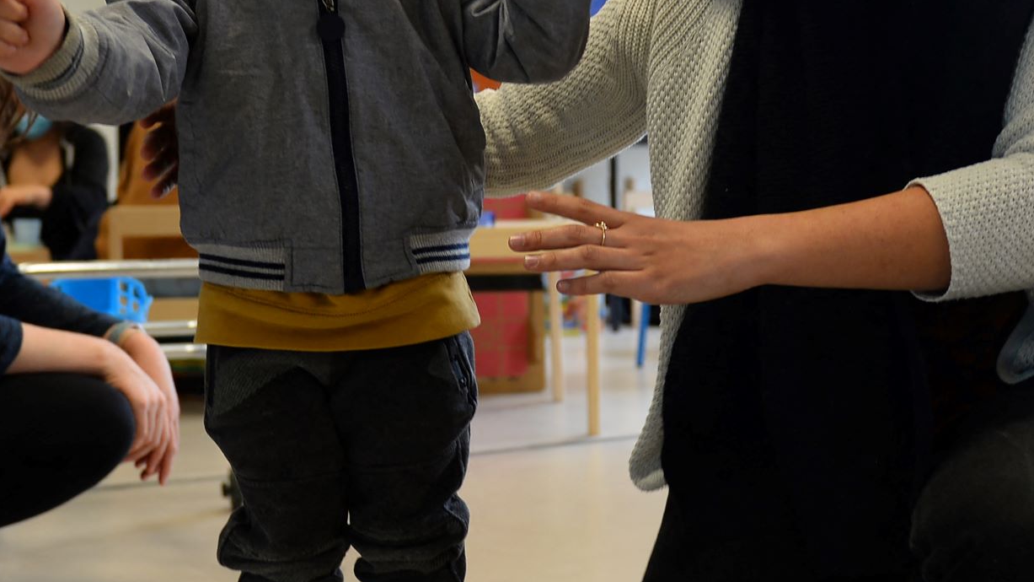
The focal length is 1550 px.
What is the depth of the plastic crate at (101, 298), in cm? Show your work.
Edges: (50, 282), (150, 307)
Actual span ≈ 20.5 cm
Span in pixels = sqrt((150 - 50)^2 + (307 - 282)^2) = 103 px
Distance = focal length * actual span / span in pixels = 1550 * 20.5 / 103 = 308.5 cm
